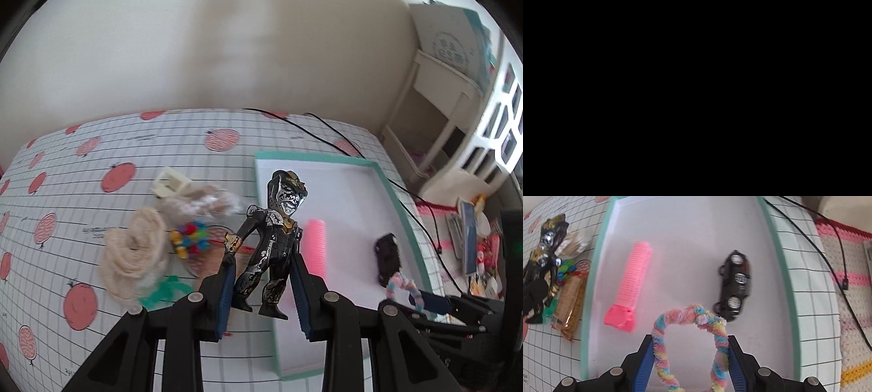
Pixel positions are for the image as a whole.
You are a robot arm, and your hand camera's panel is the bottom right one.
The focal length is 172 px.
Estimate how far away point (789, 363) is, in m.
0.144
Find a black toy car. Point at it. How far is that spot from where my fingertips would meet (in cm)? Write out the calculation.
Where the fingertips would meet: pixel (689, 341), depth ≈ 12.9 cm
Black toy car: pixel (734, 284), depth ≈ 15.4 cm
Ahead = object depth - fingertip depth = 15.4 - 12.9 = 2.5 cm
Right of the fingertips ≈ 4.1 cm
Down from the fingertips ≈ -4.5 cm
Total distance = sqrt(ahead^2 + right^2 + down^2) = sqrt(2.5^2 + 4.1^2 + (-4.5)^2) = 6.6 cm
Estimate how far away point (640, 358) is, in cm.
8.9
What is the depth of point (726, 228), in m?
0.210
